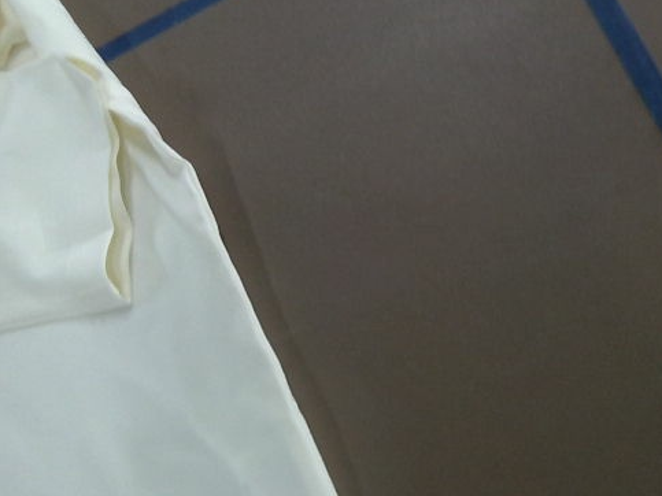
<question>Ranking the point at 250,476 and the point at 40,44 by distance from the camera, which comes out farther?</question>
<answer>the point at 40,44</answer>
<question>camera to the point at 252,62 longer than camera to the point at 466,256? Reply YES or NO.</question>
<answer>YES</answer>
<question>Q: distance between the point at 55,59 and the point at 466,256? In inches, please.</question>
<answer>8 in</answer>
<question>distance camera the point at 55,59
In inches, please.</question>
<answer>11 in</answer>
<question>depth from camera for the point at 184,163
In inches, please.</question>
<answer>10 in</answer>
<question>The point at 477,66 — depth? In inches, please.</question>
<answer>10 in</answer>
